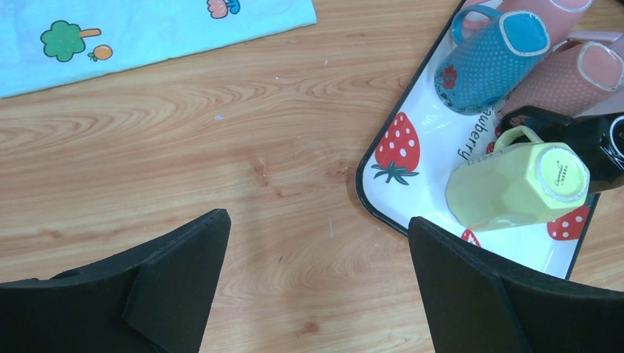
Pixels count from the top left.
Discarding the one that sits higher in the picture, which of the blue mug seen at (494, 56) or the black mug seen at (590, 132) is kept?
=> The black mug.
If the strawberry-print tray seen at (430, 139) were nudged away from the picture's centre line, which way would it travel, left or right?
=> Right.
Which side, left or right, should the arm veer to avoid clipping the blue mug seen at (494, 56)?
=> Left.
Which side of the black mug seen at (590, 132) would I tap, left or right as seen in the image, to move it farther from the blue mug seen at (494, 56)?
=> Left.
